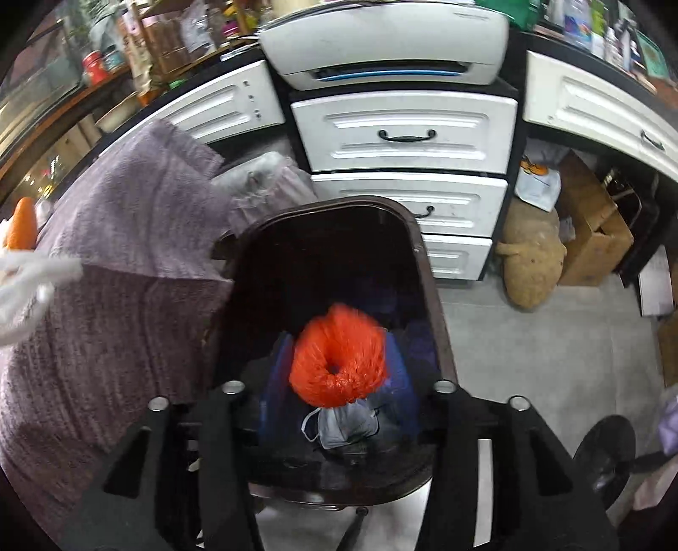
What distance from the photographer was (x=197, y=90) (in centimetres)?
39.6

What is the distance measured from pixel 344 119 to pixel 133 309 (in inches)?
18.45

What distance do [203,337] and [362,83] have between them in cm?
46.4

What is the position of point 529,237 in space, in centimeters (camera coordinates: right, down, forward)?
(52.5, -10.4, 58.1)

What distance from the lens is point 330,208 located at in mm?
304

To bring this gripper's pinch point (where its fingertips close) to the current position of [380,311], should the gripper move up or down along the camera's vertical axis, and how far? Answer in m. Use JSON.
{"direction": "down", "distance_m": 0.029}

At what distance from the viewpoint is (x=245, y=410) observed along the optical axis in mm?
71

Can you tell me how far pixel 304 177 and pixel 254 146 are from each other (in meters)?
0.158

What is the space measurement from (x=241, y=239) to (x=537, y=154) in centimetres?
89.5

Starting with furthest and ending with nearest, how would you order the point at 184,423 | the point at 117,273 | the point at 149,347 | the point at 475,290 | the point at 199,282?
the point at 475,290 > the point at 199,282 > the point at 149,347 > the point at 117,273 > the point at 184,423

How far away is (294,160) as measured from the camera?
555 millimetres

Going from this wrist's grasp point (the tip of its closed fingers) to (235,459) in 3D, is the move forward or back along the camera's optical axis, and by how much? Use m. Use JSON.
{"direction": "back", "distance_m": 0.080}

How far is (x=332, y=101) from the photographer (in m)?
0.409

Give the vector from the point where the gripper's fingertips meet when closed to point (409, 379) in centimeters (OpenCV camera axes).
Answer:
(2.4, 0.1, -4.3)

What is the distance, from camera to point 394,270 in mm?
336

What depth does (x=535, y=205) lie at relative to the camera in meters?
0.588

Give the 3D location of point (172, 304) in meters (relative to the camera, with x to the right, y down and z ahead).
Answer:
(-0.138, 0.024, 0.181)

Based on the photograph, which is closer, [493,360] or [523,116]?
[523,116]

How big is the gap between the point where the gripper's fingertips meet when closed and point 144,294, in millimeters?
148

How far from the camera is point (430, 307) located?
0.652 feet

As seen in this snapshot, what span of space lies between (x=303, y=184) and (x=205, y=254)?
388mm

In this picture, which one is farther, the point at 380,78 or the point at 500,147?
the point at 500,147

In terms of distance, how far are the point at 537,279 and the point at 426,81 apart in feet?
1.900

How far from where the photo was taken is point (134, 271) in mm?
131

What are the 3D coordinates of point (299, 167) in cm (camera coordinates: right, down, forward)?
(-9.4, -24.8, 56.4)

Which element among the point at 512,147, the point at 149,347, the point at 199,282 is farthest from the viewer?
the point at 512,147

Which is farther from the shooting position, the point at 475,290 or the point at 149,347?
the point at 475,290
